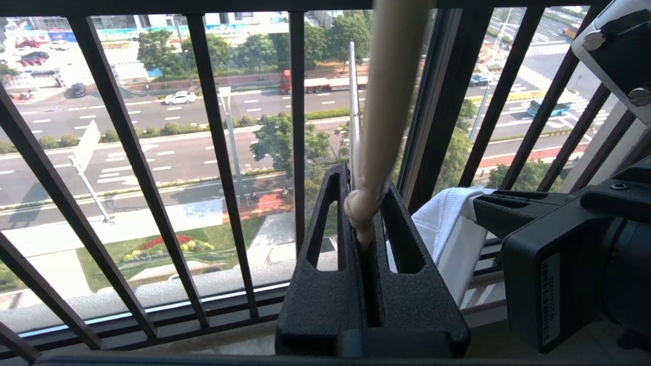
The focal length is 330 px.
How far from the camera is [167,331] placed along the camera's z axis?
0.696 m

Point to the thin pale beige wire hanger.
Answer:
(391,96)

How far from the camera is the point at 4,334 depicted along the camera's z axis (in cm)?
58.9

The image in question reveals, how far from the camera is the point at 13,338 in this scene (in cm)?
60.3
